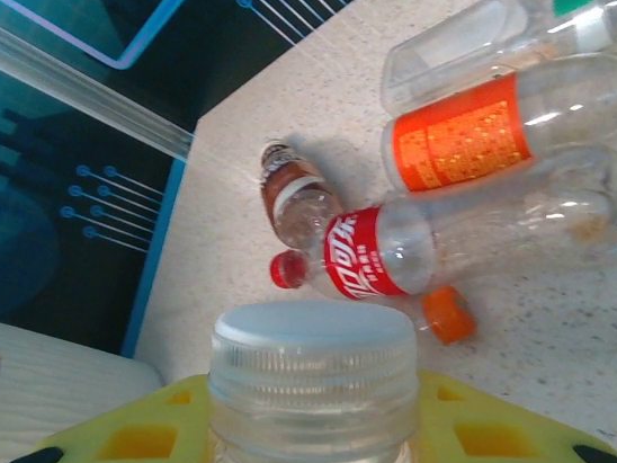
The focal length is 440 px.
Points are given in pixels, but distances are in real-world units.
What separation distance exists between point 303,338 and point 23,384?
42.1cm

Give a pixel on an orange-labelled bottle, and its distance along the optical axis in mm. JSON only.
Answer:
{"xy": [475, 131], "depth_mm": 239}

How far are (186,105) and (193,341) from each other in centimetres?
42.3

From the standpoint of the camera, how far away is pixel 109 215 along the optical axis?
0.708 m

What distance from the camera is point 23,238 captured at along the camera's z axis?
2.025 ft

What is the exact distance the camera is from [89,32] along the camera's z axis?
0.617 metres

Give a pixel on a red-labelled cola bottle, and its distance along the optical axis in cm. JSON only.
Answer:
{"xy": [396, 249], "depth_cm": 25.3}

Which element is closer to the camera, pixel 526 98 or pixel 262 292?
pixel 526 98

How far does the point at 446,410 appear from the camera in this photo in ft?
0.240

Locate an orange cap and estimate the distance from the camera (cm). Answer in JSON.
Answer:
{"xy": [447, 314], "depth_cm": 23.9}

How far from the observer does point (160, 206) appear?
2.529 feet

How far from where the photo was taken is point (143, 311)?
0.667m

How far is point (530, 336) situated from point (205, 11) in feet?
1.750

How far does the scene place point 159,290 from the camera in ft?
2.028

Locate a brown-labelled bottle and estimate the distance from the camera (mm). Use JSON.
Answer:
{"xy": [301, 193], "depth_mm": 335}

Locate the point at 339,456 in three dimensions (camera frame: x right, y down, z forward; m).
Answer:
(0.004, 0.032, 0.062)

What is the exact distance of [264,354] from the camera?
0.210 feet

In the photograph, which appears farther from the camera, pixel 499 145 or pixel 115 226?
pixel 115 226

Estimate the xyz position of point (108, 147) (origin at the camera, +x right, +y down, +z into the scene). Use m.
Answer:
(-0.334, -0.141, 0.733)

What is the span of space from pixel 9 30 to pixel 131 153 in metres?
0.237

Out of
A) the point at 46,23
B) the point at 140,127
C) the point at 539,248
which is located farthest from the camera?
the point at 140,127
